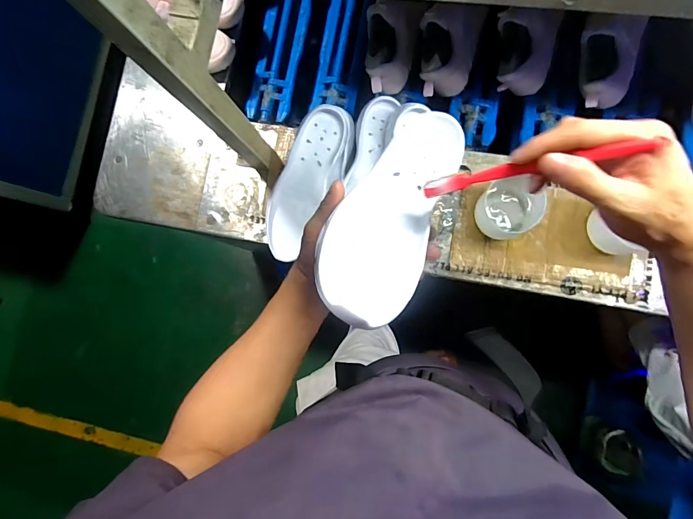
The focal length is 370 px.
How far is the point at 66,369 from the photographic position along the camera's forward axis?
4.793ft

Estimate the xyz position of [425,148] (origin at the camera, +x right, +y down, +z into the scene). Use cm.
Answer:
(9.0, -12.5, 42.0)

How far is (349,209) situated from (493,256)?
14.90 inches

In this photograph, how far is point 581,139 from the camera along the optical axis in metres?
0.257

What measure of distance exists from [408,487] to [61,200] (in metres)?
1.649

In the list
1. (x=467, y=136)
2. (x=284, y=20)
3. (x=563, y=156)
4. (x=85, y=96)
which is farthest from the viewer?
(x=85, y=96)

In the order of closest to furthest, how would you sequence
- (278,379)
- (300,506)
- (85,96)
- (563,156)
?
(300,506), (563,156), (278,379), (85,96)

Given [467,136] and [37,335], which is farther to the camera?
[37,335]

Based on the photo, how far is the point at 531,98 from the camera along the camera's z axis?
2.298 feet

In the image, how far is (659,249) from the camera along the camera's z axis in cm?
27.0

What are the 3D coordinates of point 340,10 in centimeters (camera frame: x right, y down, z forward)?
(-1.2, -51.6, 77.1)

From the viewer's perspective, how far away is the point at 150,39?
0.381 meters

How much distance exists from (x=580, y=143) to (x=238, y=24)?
73.4 centimetres

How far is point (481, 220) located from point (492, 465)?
44.8 cm

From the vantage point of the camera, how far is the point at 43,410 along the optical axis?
1477 mm

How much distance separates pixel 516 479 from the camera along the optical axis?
0.895 feet

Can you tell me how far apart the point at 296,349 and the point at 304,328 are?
0.024 m

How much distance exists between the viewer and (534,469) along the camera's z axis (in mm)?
279

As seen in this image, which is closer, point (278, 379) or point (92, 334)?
point (278, 379)

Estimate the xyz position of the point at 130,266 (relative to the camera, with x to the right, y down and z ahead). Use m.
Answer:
(-0.847, 0.029, 1.488)

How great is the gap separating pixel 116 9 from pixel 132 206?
0.495 meters

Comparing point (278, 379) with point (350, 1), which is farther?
point (350, 1)

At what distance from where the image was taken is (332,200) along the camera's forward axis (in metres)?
0.371
